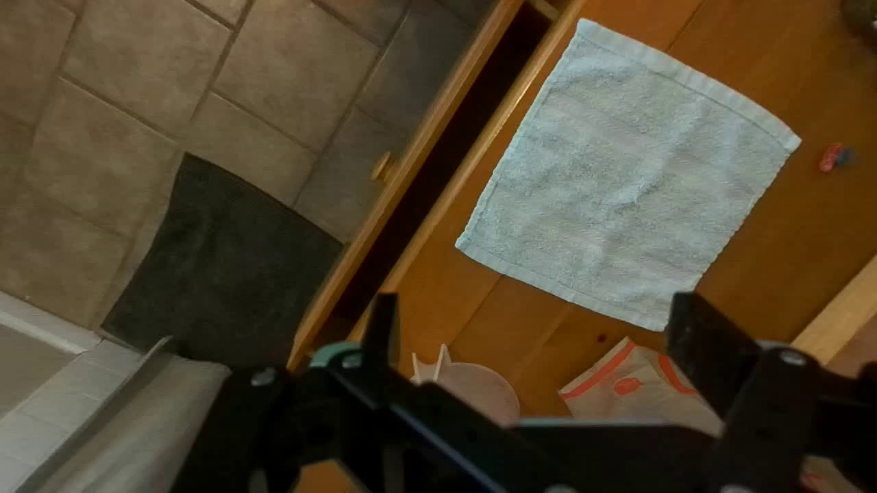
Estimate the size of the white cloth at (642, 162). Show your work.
Actual size ~ 22.9 cm
Edges: (565, 299), (695, 70)
Size in pixels = sqrt((695 - 565)**2 + (299 - 70)**2) = 263 px
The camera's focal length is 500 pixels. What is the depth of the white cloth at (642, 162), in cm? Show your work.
Depth = focal length * actual size / size in pixels = 500 * 22.9 / 263 = 43.5 cm
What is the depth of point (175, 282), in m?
1.394
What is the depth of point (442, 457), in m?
0.081
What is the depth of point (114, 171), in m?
1.293
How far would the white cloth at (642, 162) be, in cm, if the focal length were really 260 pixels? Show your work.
Depth = focal length * actual size / size in pixels = 260 * 22.9 / 263 = 22.6 cm
